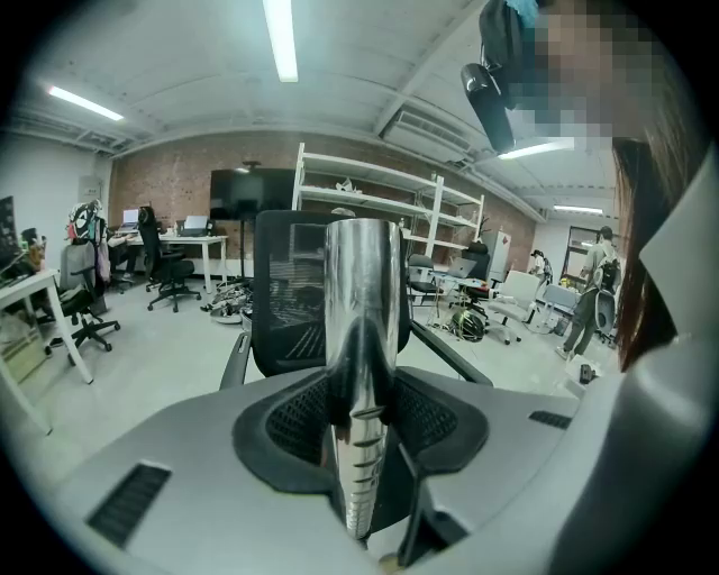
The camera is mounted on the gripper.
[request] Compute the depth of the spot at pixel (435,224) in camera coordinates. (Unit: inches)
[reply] 98.5 in
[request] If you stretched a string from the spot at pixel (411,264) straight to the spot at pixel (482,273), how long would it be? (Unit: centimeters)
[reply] 144.9 cm
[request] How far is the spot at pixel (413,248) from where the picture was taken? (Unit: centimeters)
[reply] 318.7 cm
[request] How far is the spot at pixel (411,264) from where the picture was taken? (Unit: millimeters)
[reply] 2431 mm
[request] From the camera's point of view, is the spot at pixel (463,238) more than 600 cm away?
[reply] no
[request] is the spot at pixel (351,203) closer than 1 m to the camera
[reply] no
